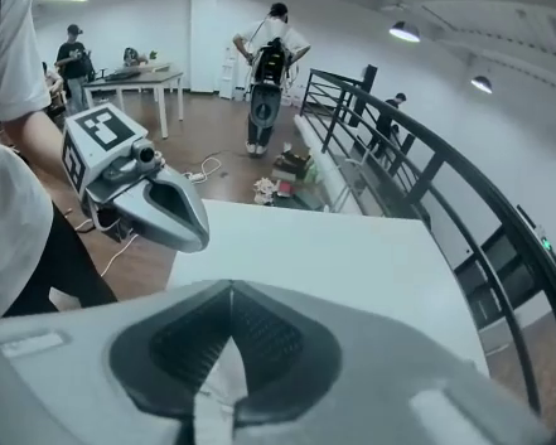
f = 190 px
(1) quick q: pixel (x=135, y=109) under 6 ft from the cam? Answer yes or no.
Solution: no
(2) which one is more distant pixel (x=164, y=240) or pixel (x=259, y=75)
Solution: pixel (x=259, y=75)
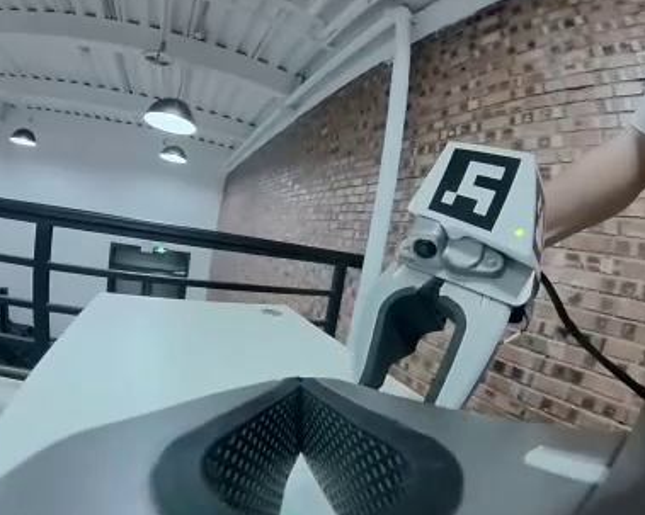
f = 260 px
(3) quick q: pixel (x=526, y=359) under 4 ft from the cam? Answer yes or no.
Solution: yes
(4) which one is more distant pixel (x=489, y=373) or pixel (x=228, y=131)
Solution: pixel (x=228, y=131)
